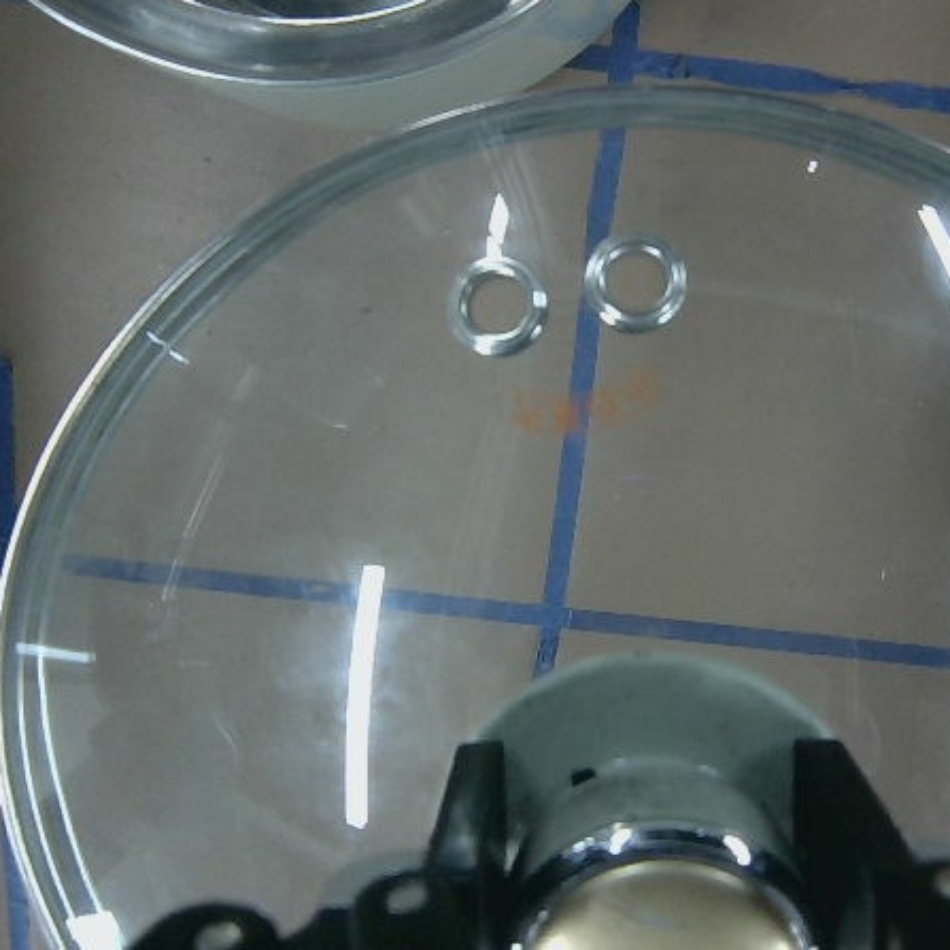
fingertips to the lid at (730, 377), forward component along the approach axis only? (Unit: centimeters) Leave out the unit.
26.3
What lateral and vertical jog brings the TCP onto the line toward the lid at (730, 377)? (Unit: centimeters) Leave out the unit. Use signs: + is right and down.
(5.2, -6.1)
